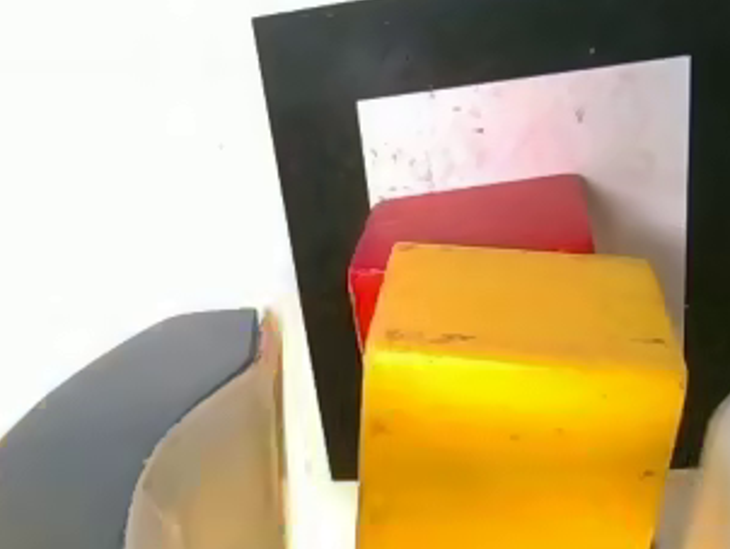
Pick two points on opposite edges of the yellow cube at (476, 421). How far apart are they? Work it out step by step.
True span ~ 3.9 cm
Opposite edges: (363, 410), (674, 441)
Apparent span = sqrt((674 - 363)**2 + (441 - 410)**2) = 313 px
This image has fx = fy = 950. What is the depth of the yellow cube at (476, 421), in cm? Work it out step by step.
Depth = focal length * true span / apparent span = 950 * 3.9 / 313 = 11.8 cm
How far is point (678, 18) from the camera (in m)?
0.167
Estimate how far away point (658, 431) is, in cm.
11.8
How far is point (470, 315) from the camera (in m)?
0.128
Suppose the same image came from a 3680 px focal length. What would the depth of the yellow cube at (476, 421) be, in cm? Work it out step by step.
Depth = focal length * true span / apparent span = 3680 * 3.9 / 313 = 45.9 cm
